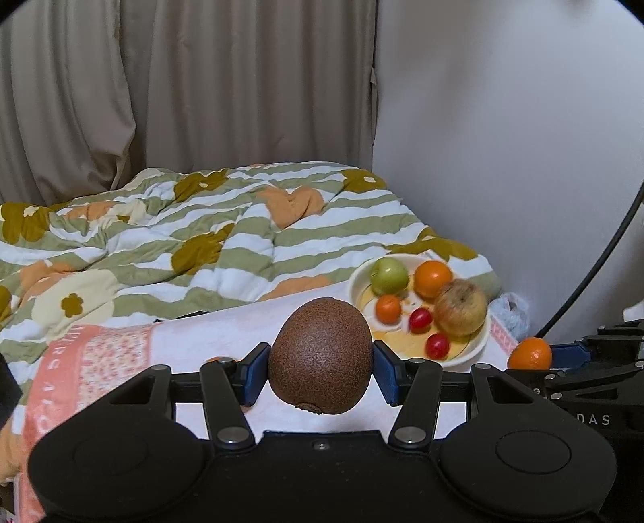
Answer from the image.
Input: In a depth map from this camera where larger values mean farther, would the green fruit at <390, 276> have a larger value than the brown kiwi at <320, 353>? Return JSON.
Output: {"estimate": "yes"}
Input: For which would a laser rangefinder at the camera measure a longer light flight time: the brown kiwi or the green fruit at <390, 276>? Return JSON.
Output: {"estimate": "the green fruit"}
